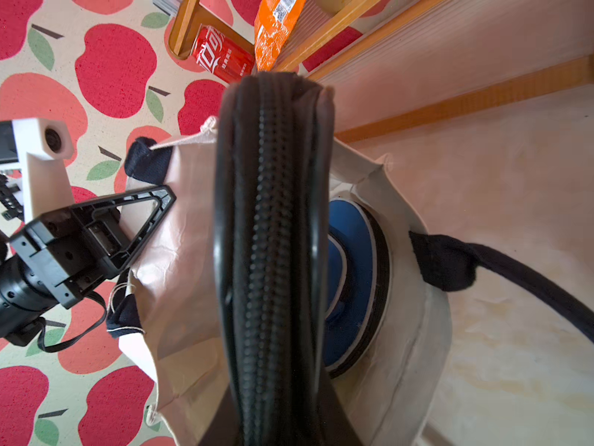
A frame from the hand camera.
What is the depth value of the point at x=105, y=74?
49.5 cm
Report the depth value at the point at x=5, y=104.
41.3 cm
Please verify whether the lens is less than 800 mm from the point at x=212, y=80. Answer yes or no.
yes
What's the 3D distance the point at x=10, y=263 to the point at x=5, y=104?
46.4 cm
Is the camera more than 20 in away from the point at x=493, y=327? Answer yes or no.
no
